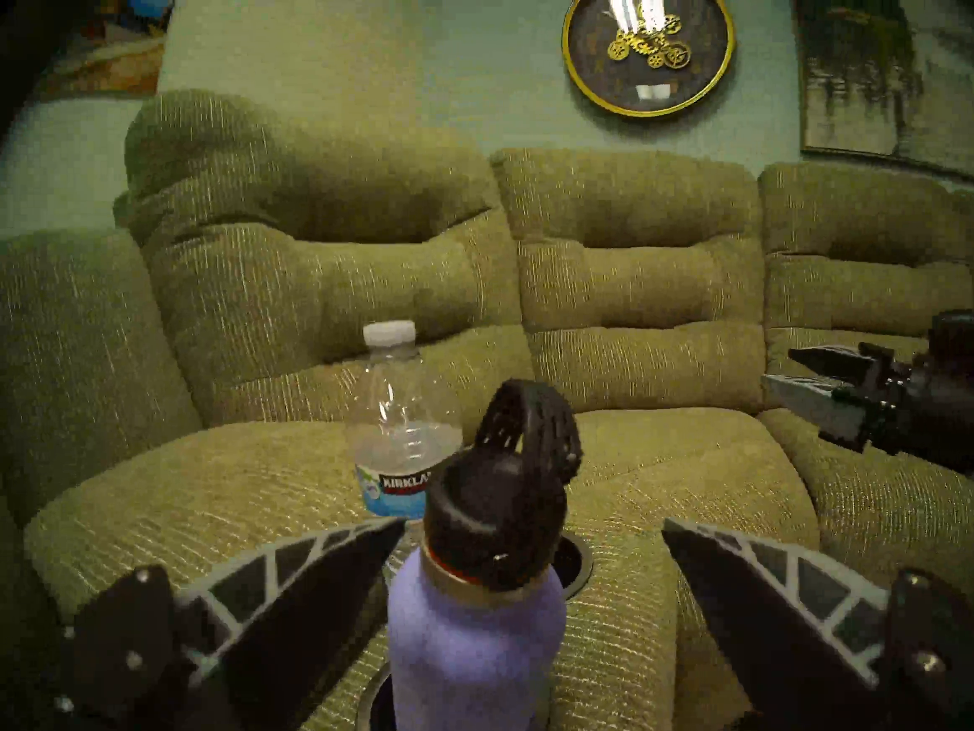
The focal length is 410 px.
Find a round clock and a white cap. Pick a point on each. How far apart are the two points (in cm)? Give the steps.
Round clock: pixel (646, 59), depth ~ 122.0 cm
White cap: pixel (388, 333), depth ~ 21.0 cm
Offset across the image ~ 126.6 cm
Depth offset = 122.0 - 21.0 = 101.0 cm
Distance = sqrt(offset across the image**2 + depth offset**2) = sqrt(126.6**2 + 101.0**2) = 162.0 cm
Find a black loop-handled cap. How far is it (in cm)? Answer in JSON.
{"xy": [482, 550], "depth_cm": 11.1}
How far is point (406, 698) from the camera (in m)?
0.153
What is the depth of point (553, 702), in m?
0.210
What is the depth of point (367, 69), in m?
1.214
